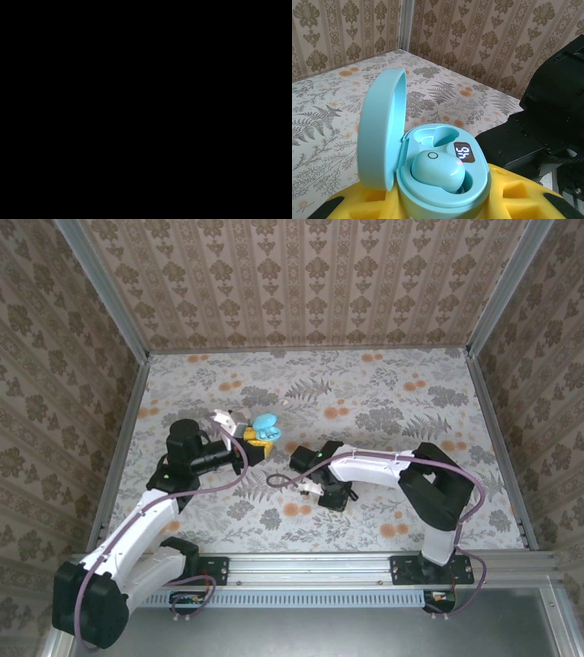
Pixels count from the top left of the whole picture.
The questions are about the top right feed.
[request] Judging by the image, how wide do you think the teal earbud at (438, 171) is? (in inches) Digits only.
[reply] 0.5
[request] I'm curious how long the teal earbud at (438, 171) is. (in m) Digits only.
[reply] 0.021
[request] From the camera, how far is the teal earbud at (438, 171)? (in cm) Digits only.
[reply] 6.4
